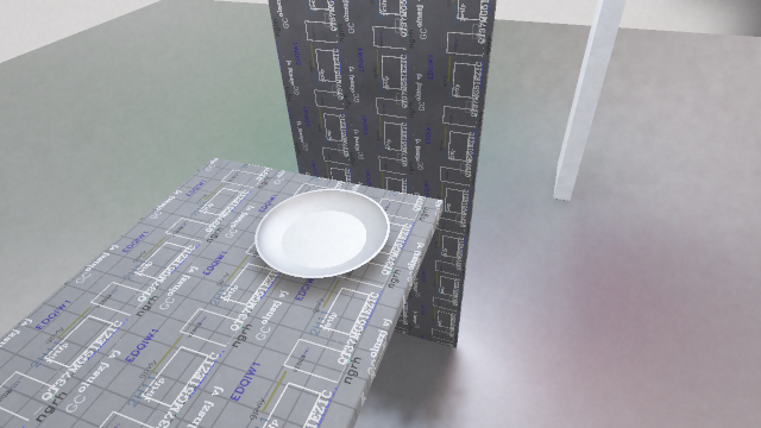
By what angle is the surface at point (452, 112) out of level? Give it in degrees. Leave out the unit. 90
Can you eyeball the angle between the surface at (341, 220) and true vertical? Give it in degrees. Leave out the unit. 90
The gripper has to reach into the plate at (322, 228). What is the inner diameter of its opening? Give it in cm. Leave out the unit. 22
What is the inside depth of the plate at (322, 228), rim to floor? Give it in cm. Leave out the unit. 2
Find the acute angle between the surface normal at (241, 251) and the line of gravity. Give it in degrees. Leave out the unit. 0
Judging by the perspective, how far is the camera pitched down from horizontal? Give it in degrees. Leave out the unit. 39
